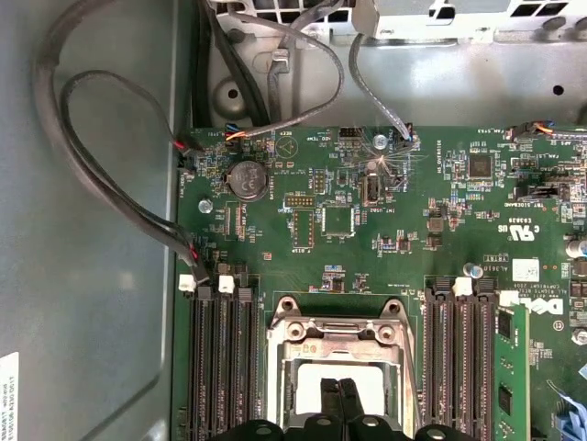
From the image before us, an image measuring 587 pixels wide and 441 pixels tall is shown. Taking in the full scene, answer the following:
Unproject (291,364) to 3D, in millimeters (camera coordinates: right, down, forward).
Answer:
(-1, 70, 185)

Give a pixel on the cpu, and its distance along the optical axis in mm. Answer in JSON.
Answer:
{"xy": [307, 390], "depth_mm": 179}

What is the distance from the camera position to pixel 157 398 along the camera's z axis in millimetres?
182

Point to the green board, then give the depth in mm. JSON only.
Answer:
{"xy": [366, 240], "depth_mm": 190}

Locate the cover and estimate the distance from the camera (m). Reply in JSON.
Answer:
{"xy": [344, 347], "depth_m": 0.180}

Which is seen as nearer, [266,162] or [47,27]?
[47,27]

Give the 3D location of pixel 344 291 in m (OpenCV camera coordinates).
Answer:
(0.026, 0.034, 0.190)

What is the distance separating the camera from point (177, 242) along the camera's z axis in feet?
0.48

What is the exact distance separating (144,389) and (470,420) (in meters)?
0.16

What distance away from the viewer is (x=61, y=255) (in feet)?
0.38

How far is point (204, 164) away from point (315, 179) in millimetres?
60

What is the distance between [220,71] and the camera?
0.22 metres

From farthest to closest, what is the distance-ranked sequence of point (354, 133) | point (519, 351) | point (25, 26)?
point (354, 133)
point (519, 351)
point (25, 26)

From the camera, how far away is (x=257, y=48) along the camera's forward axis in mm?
218

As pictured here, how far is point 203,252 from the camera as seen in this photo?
195 millimetres

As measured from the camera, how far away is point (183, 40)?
0.673 feet

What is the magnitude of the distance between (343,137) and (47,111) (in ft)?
0.43

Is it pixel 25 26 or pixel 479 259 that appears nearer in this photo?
pixel 25 26

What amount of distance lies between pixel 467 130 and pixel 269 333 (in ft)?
0.49

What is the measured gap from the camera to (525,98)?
205mm
